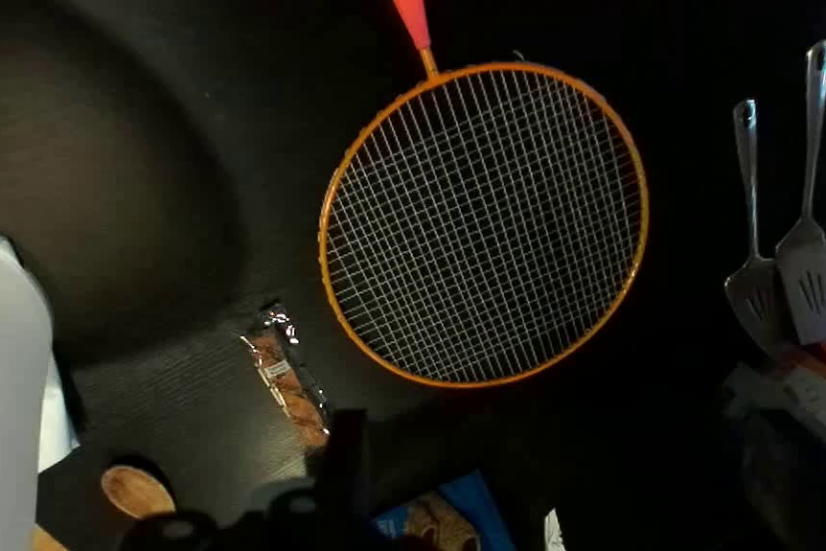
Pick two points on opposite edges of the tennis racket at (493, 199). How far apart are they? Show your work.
Real size ~ 29.7 cm
Opposite edges: (428, 386), (541, 65)
Size in pixels = sqrt((541 - 428)**2 + (386 - 65)**2) = 340 px
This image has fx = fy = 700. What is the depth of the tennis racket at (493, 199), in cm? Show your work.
Depth = focal length * real size / size in pixels = 700 * 29.7 / 340 = 61.1 cm
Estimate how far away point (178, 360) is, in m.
0.609
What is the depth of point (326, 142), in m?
0.550
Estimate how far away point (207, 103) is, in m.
0.518
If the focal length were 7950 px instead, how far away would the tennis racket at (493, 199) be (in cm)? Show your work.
Depth = focal length * real size / size in pixels = 7950 * 29.7 / 340 = 694.5 cm
